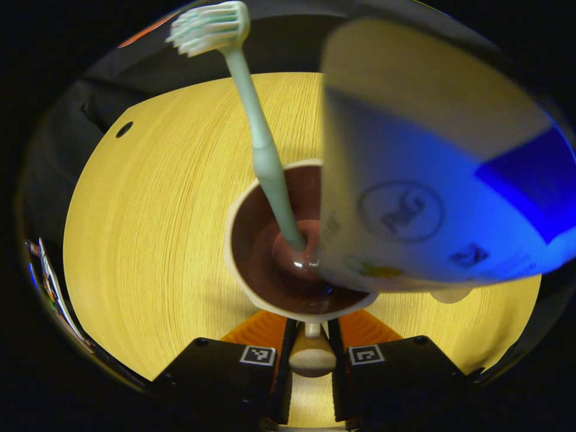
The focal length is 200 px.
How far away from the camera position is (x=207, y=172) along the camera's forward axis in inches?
10.78

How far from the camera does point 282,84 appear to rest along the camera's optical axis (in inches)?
12.56

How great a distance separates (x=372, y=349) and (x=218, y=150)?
332 millimetres

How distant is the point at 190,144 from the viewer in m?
0.299

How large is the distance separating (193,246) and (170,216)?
74mm

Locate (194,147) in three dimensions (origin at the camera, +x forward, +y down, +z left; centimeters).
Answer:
(29.6, -13.9, 17.3)

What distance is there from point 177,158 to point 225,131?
0.103 meters

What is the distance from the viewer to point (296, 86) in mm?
313

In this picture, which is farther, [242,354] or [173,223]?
[173,223]

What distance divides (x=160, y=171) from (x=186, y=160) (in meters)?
0.065

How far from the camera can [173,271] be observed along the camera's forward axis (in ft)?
0.783

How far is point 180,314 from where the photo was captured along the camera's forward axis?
21.5 cm

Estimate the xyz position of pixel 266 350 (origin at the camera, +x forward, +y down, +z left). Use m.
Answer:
(0.067, 0.069, 0.012)

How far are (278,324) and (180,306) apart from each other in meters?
0.212

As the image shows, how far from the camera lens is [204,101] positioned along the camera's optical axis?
344 millimetres

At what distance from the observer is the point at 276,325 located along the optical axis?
0.097 metres

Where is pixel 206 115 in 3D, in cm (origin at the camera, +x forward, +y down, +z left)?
(32.1, -23.4, 17.8)

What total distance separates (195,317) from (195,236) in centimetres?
13.3

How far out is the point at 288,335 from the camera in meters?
0.086

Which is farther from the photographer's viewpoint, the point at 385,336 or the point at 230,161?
the point at 230,161

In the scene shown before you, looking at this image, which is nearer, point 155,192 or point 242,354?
point 242,354
